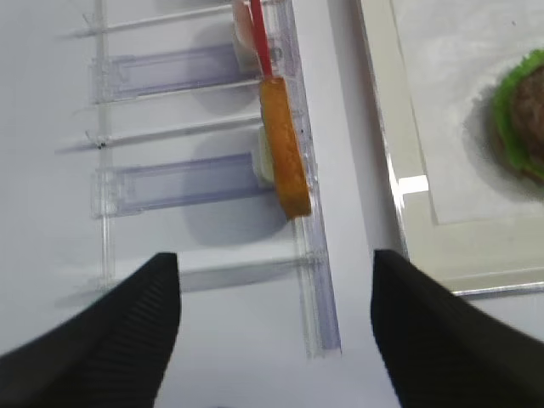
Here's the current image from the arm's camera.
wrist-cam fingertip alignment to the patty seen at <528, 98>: Right by 17.8 cm / up by 2.0 cm
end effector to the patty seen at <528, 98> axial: 18.9 cm
